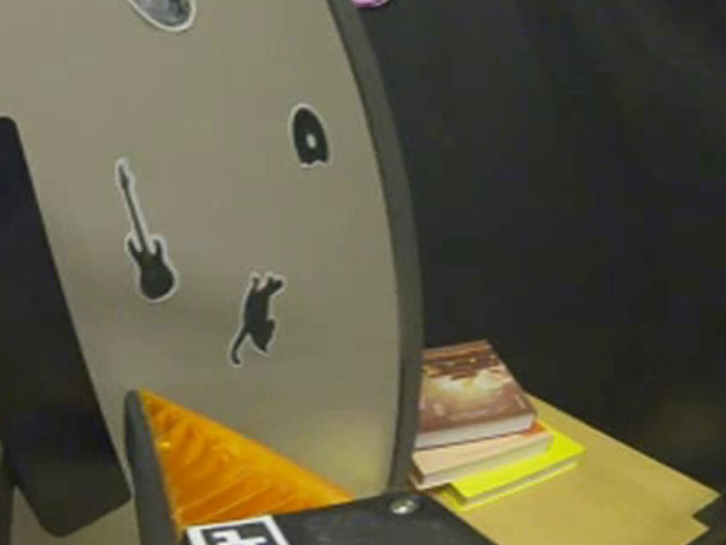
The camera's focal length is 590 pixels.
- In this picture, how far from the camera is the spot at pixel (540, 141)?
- Approximately 111.4 centimeters
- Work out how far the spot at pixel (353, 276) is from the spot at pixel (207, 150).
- Approximately 11.5 centimeters
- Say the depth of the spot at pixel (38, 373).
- Approximately 11.1 centimeters
